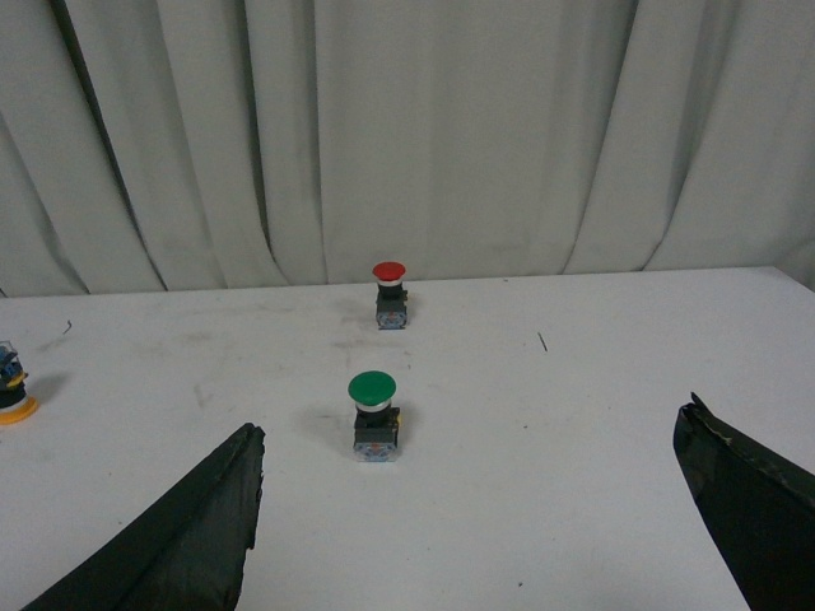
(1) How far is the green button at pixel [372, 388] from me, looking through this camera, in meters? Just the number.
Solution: 0.402
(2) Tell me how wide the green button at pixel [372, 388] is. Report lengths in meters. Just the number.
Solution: 0.036
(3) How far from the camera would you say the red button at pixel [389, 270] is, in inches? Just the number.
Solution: 23.0
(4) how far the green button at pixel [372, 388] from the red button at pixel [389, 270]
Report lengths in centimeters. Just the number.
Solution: 21.3
